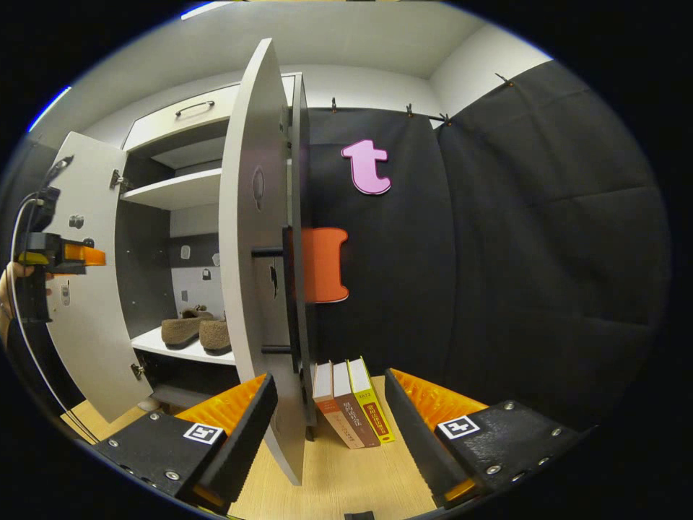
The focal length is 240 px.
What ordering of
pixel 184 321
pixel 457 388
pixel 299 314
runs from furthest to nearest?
pixel 457 388
pixel 184 321
pixel 299 314

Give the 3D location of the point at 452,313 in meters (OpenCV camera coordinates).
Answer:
(0.444, 0.243, 0.859)

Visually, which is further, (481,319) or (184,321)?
(481,319)

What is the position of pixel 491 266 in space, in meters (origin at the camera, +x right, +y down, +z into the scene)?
(0.541, 0.025, 0.737)

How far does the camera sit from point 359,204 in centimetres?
83.4

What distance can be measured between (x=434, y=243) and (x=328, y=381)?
0.68 metres

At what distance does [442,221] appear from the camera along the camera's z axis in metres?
0.87

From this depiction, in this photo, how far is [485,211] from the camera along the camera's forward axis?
760 mm

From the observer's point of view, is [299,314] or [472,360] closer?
[299,314]

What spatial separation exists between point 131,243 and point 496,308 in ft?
3.97

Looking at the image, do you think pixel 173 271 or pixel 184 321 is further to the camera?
pixel 173 271

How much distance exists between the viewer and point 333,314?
81.0 centimetres

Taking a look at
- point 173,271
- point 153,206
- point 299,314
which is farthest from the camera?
point 173,271

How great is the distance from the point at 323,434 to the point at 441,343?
0.61 metres

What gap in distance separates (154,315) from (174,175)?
584mm

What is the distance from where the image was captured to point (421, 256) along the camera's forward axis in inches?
33.63

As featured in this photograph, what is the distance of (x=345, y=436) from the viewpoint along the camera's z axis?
398 mm

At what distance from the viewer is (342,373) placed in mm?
475

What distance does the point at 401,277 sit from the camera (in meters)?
0.84

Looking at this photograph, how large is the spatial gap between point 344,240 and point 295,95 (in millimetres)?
551

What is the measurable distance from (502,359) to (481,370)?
11.5 centimetres

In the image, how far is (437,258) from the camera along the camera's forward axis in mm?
860

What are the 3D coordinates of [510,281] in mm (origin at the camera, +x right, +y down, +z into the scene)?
(571, 77, 647)
